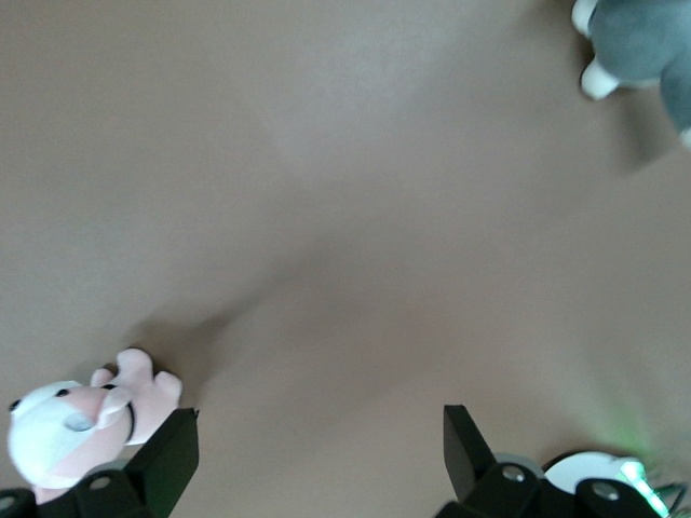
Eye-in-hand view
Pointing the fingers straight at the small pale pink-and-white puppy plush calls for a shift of 26 cm to the left and 13 cm down.
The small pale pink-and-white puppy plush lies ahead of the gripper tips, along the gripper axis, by 24 cm.
